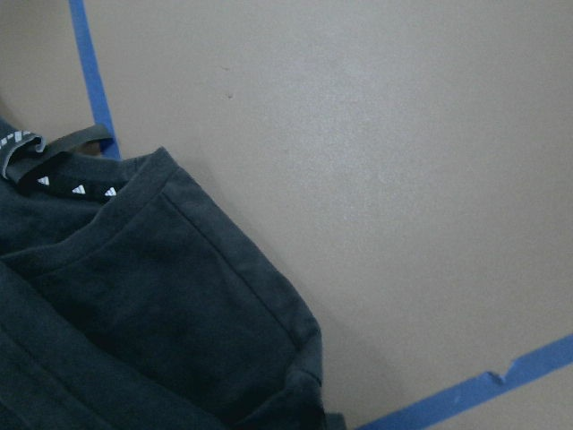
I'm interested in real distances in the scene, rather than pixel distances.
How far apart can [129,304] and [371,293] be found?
10.9 centimetres

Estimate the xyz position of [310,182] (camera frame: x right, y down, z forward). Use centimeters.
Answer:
(1.2, -1.6, 21.3)

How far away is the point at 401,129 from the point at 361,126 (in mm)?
21

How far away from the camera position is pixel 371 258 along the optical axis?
0.194 m

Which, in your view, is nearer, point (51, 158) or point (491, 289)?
point (491, 289)

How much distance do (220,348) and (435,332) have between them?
0.093 metres

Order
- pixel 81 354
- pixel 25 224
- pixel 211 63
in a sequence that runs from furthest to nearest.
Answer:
1. pixel 211 63
2. pixel 25 224
3. pixel 81 354

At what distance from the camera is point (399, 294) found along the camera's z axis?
7.34 inches

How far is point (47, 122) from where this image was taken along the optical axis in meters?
0.245

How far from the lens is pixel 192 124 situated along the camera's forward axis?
0.235 meters

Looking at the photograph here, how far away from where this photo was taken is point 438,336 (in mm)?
178

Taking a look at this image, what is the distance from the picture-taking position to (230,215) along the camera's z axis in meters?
0.210

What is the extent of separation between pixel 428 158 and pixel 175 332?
0.149 metres

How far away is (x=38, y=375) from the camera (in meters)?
0.168

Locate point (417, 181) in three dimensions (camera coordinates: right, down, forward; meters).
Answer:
(0.065, -0.016, 0.208)

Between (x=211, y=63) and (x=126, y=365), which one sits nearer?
(x=126, y=365)

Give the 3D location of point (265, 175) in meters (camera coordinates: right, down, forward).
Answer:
(-0.012, -0.020, 0.217)

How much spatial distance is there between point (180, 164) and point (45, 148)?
0.070m

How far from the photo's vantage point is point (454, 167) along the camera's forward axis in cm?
21.0

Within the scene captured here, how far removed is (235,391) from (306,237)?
0.075 metres

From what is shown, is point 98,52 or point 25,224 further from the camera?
point 98,52

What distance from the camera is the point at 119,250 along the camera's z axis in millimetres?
192

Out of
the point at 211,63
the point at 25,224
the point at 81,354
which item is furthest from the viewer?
the point at 211,63
